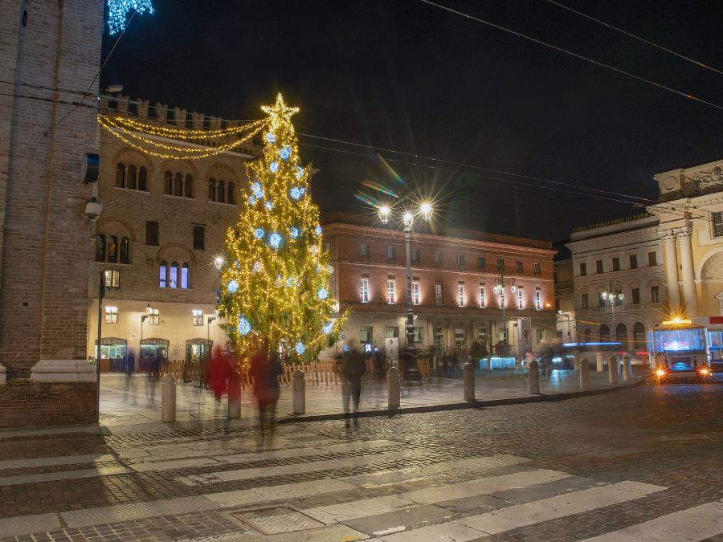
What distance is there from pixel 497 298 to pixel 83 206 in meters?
52.0

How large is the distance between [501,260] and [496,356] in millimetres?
21978

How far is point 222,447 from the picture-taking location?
394 inches

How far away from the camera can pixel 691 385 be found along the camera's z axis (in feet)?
83.8

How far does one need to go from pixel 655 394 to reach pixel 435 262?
118ft

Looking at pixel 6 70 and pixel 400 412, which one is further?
pixel 400 412

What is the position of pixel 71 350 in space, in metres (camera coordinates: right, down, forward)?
(-6.05, 1.65, 12.34)

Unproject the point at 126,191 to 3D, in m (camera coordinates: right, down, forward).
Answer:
(-15.21, -5.14, 38.48)

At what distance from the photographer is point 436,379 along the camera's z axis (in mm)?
29106

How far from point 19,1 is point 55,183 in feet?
12.8

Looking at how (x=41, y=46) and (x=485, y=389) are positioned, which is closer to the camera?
(x=41, y=46)

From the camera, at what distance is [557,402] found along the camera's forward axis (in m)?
18.3

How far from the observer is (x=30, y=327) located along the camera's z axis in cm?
1219

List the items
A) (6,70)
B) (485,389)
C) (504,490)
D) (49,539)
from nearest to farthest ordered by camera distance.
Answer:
(49,539), (504,490), (6,70), (485,389)

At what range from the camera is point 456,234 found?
59046 millimetres

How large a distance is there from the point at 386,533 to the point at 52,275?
390 inches

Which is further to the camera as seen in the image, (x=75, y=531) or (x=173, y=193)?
(x=173, y=193)

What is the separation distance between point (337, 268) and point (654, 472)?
41.7 metres

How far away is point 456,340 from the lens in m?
56.7

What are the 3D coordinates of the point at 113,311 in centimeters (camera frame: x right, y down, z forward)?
(-1563, 258, 3746)

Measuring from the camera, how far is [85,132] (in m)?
13.0

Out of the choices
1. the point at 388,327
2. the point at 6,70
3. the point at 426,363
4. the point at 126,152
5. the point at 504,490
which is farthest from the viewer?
the point at 388,327

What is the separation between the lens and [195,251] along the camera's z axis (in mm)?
41257
